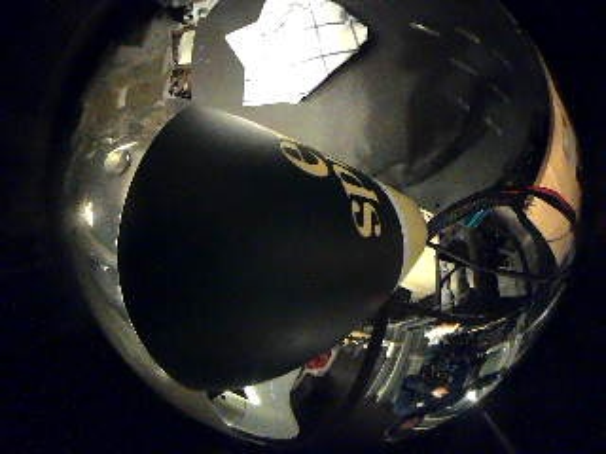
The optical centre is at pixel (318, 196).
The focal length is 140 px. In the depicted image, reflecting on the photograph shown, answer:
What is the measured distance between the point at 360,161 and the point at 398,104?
0.412ft

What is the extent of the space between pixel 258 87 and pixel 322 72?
0.16 m

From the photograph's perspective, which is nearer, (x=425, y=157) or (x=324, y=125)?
(x=425, y=157)

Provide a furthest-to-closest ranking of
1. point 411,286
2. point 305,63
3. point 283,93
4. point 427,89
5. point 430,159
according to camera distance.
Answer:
point 411,286
point 283,93
point 430,159
point 305,63
point 427,89

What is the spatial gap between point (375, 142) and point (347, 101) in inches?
3.58

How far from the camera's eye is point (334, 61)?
0.17 m

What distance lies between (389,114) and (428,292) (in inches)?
98.95

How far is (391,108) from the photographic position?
0.20 m

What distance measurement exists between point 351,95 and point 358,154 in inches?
4.32

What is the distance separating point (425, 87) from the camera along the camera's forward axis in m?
0.16

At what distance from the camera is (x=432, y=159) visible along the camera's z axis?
0.21 meters

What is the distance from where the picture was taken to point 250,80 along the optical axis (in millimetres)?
252

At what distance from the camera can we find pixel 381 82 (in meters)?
0.18

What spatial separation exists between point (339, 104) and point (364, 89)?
0.172 ft

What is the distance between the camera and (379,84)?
18.7cm

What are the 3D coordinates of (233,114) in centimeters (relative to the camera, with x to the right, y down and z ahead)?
(-27.5, -23.5, 35.9)

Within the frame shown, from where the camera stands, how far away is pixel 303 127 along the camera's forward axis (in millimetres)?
291

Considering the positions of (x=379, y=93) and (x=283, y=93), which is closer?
(x=379, y=93)

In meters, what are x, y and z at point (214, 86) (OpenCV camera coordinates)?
(-0.374, -0.363, 0.336)

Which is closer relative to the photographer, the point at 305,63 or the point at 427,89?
the point at 427,89

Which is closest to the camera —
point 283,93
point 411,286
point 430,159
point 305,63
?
point 305,63

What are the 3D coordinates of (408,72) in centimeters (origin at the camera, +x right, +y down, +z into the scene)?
(13.3, -18.4, 15.6)

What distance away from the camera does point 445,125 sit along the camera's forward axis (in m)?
0.17
